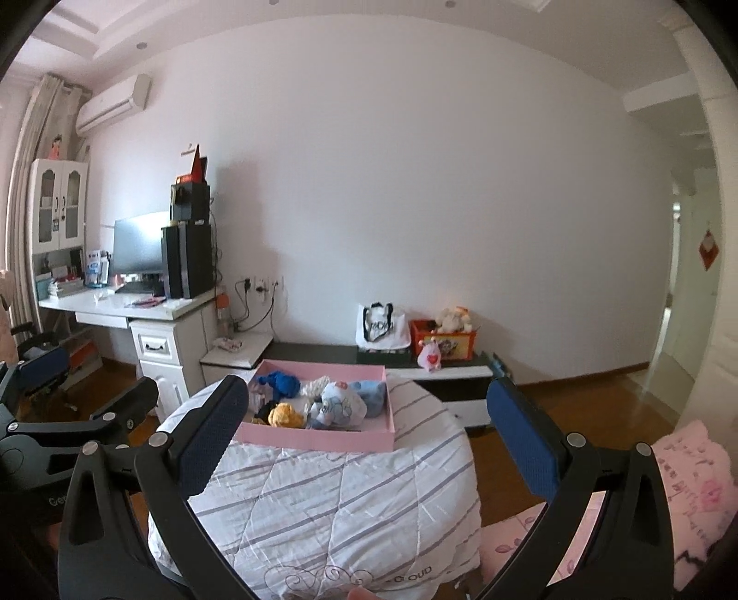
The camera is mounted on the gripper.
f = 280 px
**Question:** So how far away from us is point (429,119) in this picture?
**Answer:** Roughly 4.8 ft

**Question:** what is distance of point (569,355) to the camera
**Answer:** Roughly 6.0 ft

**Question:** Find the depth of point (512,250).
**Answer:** Roughly 5.4 ft

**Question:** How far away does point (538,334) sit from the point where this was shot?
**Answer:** Roughly 5.9 ft

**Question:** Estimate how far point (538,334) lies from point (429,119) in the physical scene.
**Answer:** Roughly 5.4 ft

